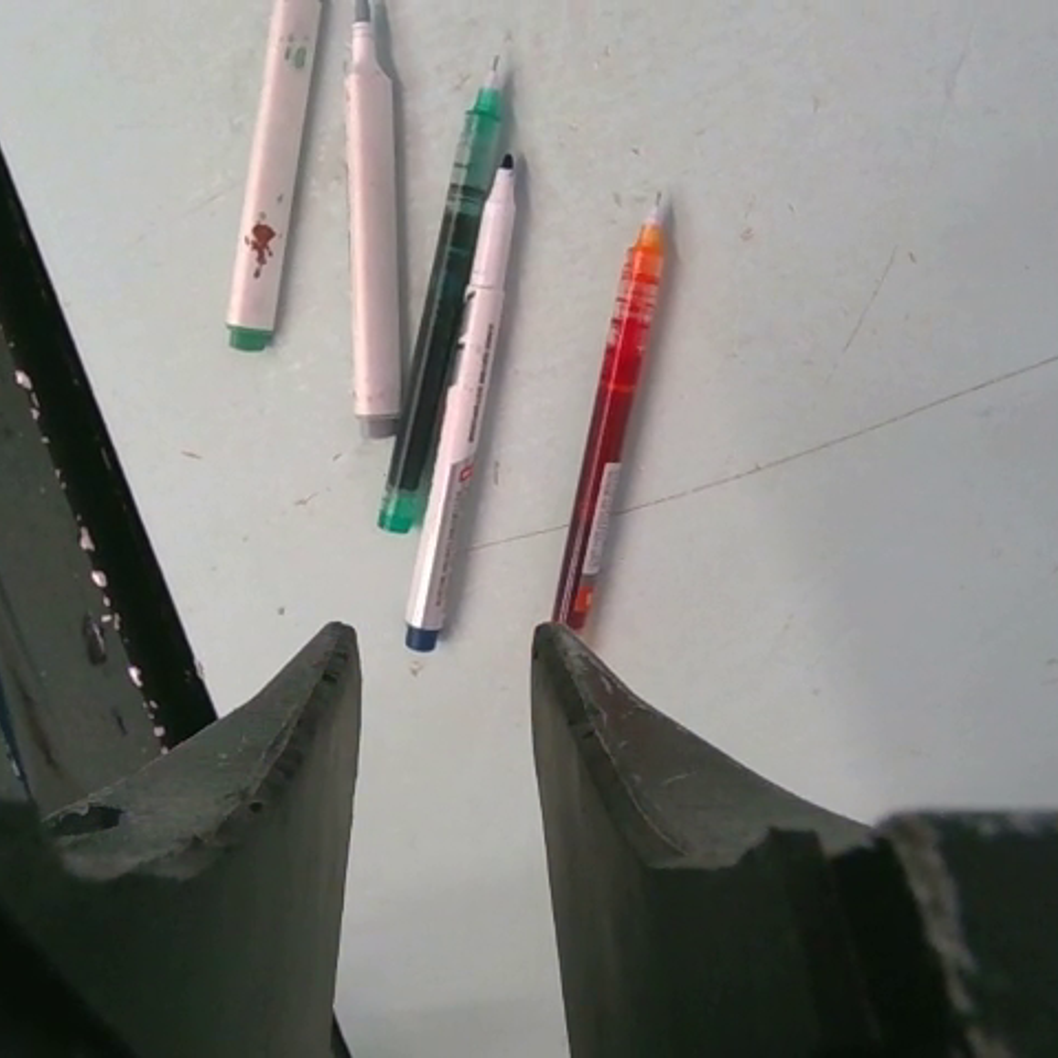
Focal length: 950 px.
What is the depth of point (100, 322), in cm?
28.8
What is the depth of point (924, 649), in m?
0.231
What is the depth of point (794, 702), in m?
0.244
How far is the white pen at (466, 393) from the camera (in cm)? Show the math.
Physical size ~ 13.2 cm
Edge pixels: (419, 651), (510, 157)
Size in pixels = sqrt((510 - 419)**2 + (651 - 157)**2) = 502 px
Distance = focal length * physical size / size in pixels = 950 * 13.2 / 502 = 25.0 cm
